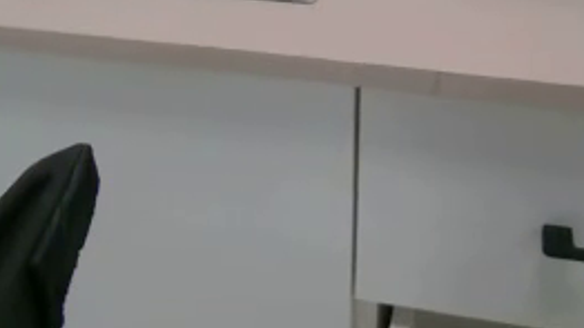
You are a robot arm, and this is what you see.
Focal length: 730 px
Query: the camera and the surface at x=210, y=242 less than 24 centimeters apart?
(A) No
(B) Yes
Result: (A) No
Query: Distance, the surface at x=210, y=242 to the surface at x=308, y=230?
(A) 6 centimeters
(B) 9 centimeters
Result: (B) 9 centimeters
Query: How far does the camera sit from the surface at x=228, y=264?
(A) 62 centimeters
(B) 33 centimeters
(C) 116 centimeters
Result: (A) 62 centimeters
